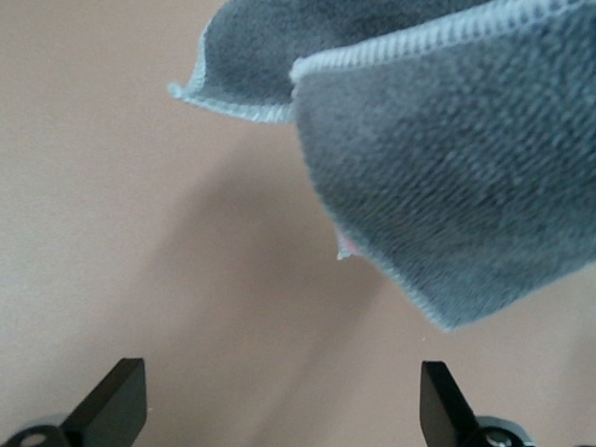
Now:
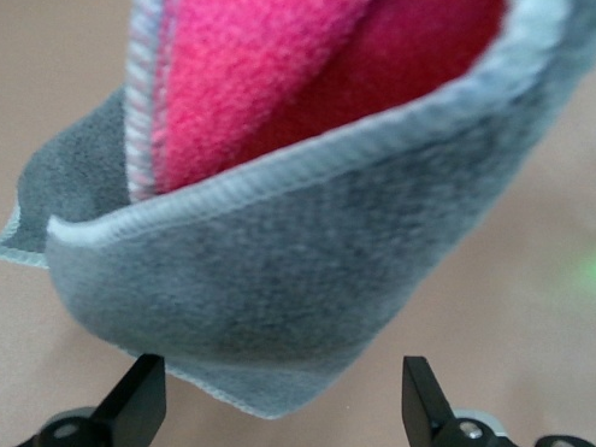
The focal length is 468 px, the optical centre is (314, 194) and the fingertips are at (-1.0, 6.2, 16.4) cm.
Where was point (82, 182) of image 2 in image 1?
[319, 19]
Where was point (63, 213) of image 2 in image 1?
[290, 54]
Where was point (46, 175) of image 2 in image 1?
[268, 13]
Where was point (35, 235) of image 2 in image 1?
[228, 90]
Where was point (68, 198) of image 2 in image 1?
[297, 37]
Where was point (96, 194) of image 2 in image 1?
[343, 30]
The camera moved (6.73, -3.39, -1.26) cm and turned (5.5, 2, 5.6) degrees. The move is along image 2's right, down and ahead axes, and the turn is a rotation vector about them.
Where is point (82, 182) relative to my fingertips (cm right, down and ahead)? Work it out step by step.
Same point in image 1: (319, 19)
Lens distortion: small
Without the rotation = (319, 19) rotated by (-5.5, -2, -5.6) degrees = (288, 70)
Disparity in x = 288 − 82 = 206 px
Pixels from centre = 288 − 314 = -26 px
Depth = (focal length × move right − pixels from centre × move ahead) / disparity = (468 × 6.73 − (-26) × (-1.26)) / 206 = (3149.64 − 32.76) / 206 = 3116.88 / 206 = 15.1 cm
Right of the camera = (x − centre x) × depth / focal length = (82 − 314) × 15.1 / 468 = -7.5 cm
Down from the camera = (y − centre y) × depth / focal length = (182 − 194) × 15.1 / 468 = -0.4 cm
Offset = (right, down, depth) − fingertips = (-7.5, -0.4, 15.1) − (-1.0, 6.2, 16.4) = (-6.5, -6.6, -1.3) cm
Between the fingers? no
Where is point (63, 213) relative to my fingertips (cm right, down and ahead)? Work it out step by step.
Same point in image 1: (290, 54)
Lens distortion: small
Without the rotation = (290, 54) rotated by (-5.5, -2, -5.6) degrees = (263, 105)
Disparity in x = 263 − 63 = 200 px
Pixels from centre = 263 − 314 = -51 px
Depth = (focal length × move right − pixels from centre × move ahead) / disparity = (468 × 6.73 − (-51) × (-1.26)) / 200 = (3149.64 − 64.26) / 200 = 3085.38 / 200 = 15.4 cm
Right of the camera = (x − centre x) × depth / focal length = (63 − 314) × 15.4 / 468 = -8.3 cm
Down from the camera = (y − centre y) × depth / focal length = (213 − 194) × 15.4 / 468 = 0.6 cm
Offset = (right, down, depth) − fingertips = (-8.3, 0.6, 15.4) − (-1.0, 6.2, 16.4) = (-7.3, -5.6, -1.0) cm
Between the fingers? no
